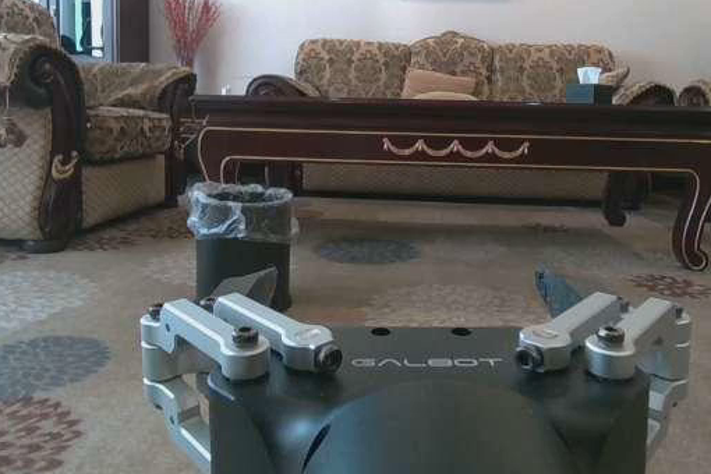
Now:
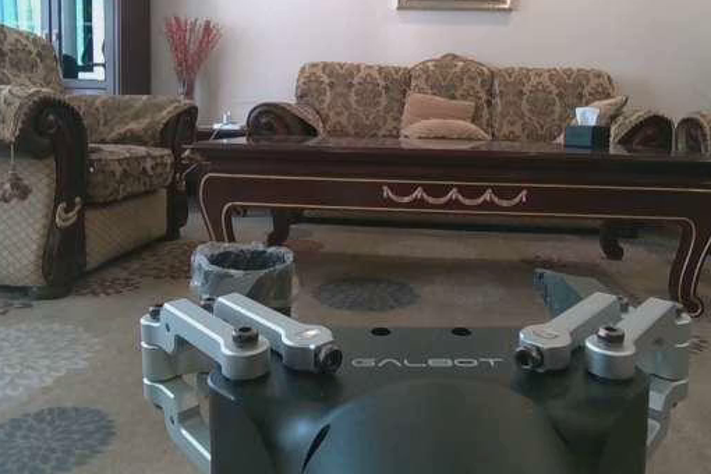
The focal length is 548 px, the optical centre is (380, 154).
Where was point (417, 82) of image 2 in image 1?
[417, 59]
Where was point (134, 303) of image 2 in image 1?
[131, 257]
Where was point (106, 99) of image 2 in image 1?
[104, 66]
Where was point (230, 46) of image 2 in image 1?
[229, 26]
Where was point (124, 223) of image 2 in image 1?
[122, 184]
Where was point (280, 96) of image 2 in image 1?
[280, 72]
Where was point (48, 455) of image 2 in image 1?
[41, 373]
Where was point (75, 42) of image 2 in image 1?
[74, 23]
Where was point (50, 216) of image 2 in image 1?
[46, 168]
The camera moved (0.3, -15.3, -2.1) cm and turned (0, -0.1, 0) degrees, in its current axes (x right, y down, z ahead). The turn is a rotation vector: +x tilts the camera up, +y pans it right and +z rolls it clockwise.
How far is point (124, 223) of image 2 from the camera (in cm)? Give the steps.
Match in image 1: (122, 184)
Lens distortion: small
Without the rotation = (122, 184) rotated by (0, 0.1, 0) degrees = (123, 184)
Disparity in y = 184 - 223 = -39 px
Pixels from centre = 184 - 154 = 30 px
Depth = (focal length * move down - pixels from centre * move ahead) / disparity = (548 * (-15.3) - 30 * (-2.1)) / (-39) = (-8384.4 - (-63)) / (-39) = -8321.4 / (-39) = 213.4 cm
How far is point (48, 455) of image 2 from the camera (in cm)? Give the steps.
Match in image 1: (41, 373)
Lens distortion: small
Without the rotation = (41, 373) rotated by (0, 0.1, 0) degrees = (42, 373)
Disparity in y = 373 - 455 = -82 px
Pixels from centre = 373 - 154 = 219 px
Depth = (focal length * move down - pixels from centre * move ahead) / disparity = (548 * (-15.3) - 219 * (-2.1)) / (-82) = (-8384.4 - (-459.9)) / (-82) = -7924.5 / (-82) = 96.6 cm
